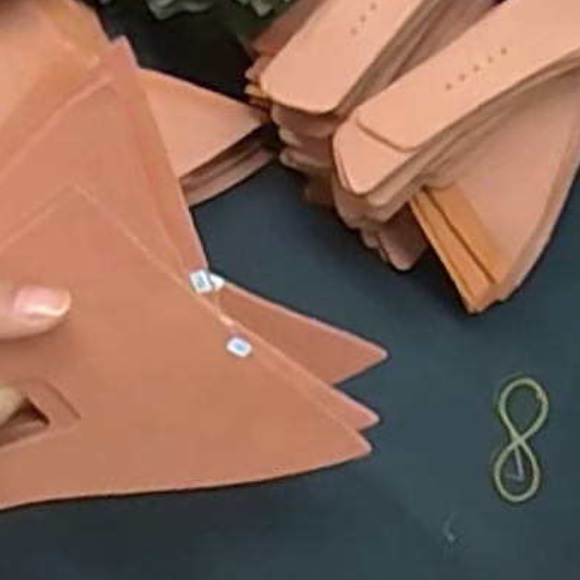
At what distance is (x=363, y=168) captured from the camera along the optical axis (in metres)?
0.46

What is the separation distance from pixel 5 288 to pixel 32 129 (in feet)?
0.16

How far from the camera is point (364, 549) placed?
0.54 meters

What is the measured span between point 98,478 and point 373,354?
4.53 inches

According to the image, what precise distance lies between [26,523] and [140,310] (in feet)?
0.63

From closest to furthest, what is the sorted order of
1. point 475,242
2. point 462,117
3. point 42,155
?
point 42,155 → point 462,117 → point 475,242

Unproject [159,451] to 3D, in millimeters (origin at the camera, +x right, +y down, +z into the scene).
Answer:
(-49, 61, 419)

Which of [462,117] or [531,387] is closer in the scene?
[462,117]

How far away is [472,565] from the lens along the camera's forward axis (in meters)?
0.54

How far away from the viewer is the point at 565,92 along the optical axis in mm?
488

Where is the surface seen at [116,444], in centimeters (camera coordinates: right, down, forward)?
(-6.4, 5.7, 41.2)

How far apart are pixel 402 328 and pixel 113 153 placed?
0.835 feet

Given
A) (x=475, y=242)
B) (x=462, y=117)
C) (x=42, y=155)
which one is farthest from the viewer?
(x=475, y=242)

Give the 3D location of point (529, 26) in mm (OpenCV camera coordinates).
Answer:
(102, -112, 455)

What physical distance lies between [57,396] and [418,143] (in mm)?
179

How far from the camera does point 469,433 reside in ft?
1.80

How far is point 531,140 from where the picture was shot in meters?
0.49

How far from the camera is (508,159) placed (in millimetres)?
497

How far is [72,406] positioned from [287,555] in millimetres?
187

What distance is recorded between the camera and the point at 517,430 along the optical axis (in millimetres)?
546

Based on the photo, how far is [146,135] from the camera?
353 mm

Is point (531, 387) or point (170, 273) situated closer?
point (170, 273)
